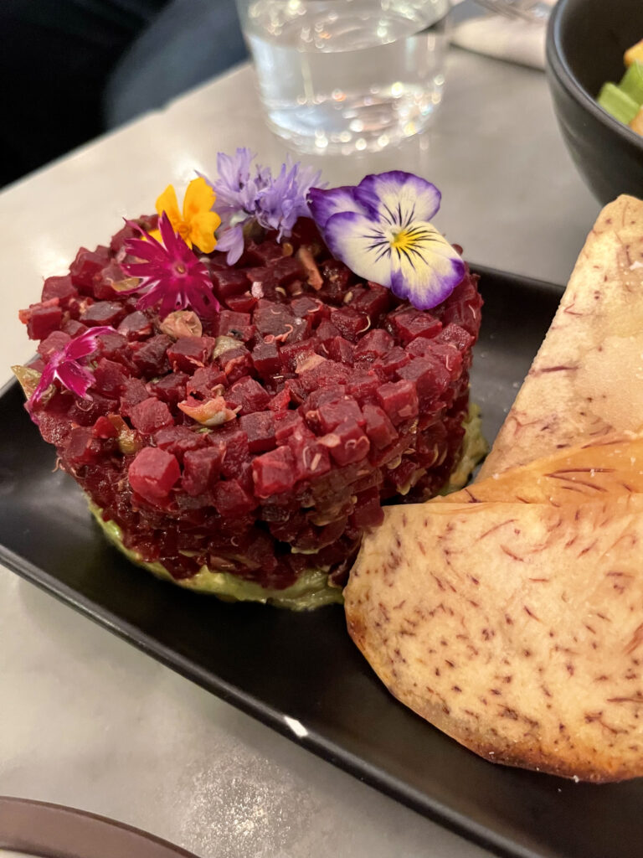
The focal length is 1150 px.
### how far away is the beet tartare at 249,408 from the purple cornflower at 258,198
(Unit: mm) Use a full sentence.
The real-world distance between the purple cornflower at 258,198 and the beet tartare at 249,408 is approximately 52 mm.

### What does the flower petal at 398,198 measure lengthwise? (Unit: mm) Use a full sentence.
The longest measurement of the flower petal at 398,198 is around 17 mm.

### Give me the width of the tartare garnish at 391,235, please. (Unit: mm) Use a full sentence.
The tartare garnish at 391,235 is approximately 22 mm in width.

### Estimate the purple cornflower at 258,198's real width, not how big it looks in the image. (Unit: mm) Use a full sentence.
For the purple cornflower at 258,198, the width is 22 mm.

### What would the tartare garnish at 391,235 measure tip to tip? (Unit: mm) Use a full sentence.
The true length of the tartare garnish at 391,235, not its pixel size, is 33 mm.

